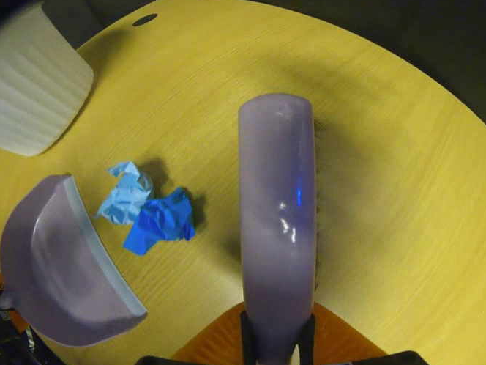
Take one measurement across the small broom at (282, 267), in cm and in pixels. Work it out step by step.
Real size: about 3.4 cm
Opposite edges: (242, 268), (315, 267)
Size in pixels = sqrt((315 - 242)^2 + (268 - 267)^2) = 73 px
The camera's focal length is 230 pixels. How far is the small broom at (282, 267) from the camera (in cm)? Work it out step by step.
Depth = focal length * real size / size in pixels = 230 * 3.4 / 73 = 10.7 cm
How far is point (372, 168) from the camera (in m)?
0.201
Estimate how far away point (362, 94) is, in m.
0.213
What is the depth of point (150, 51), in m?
0.231
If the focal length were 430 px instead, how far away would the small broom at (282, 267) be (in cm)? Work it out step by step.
Depth = focal length * real size / size in pixels = 430 * 3.4 / 73 = 20.0 cm
